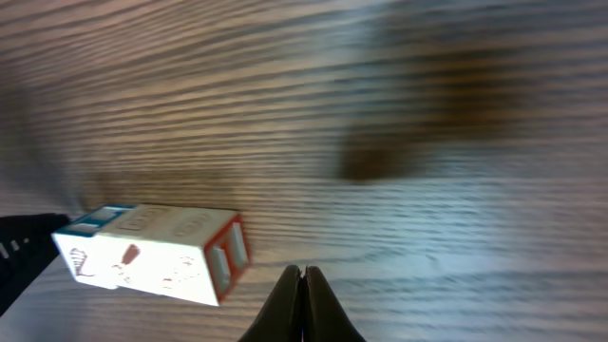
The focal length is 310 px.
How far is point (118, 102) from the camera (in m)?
0.143
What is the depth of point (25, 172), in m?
0.193
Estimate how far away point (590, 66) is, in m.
0.081
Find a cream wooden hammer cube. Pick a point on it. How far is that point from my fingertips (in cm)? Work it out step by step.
Where the fingertips would meet: pixel (300, 282), depth ≈ 9.5 cm
Cream wooden hammer cube: pixel (169, 251), depth ≈ 12.3 cm
Forward = object depth − fingertip depth = 12.3 − 9.5 = 2.8 cm
Right of the fingertips ≈ -5.2 cm
Down from the fingertips ≈ -0.2 cm
Total distance = √(forward² + right² + down²) = √(2.8² + (-5.2)² + (-0.2)²) = 5.9 cm
